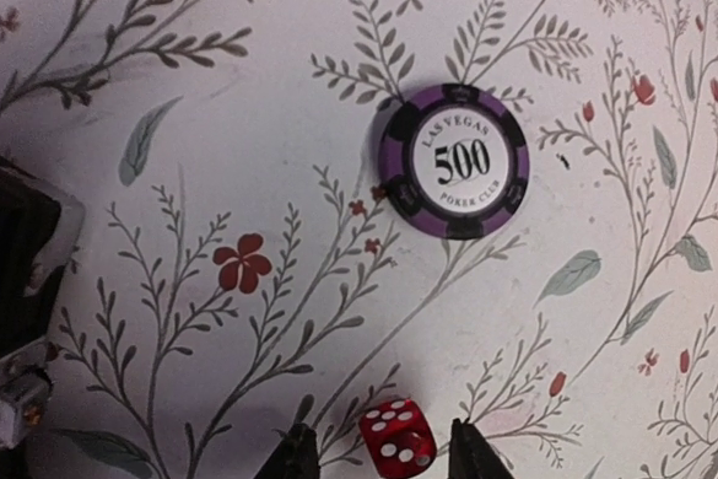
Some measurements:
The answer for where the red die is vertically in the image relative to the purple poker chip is down.
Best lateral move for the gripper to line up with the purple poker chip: right.
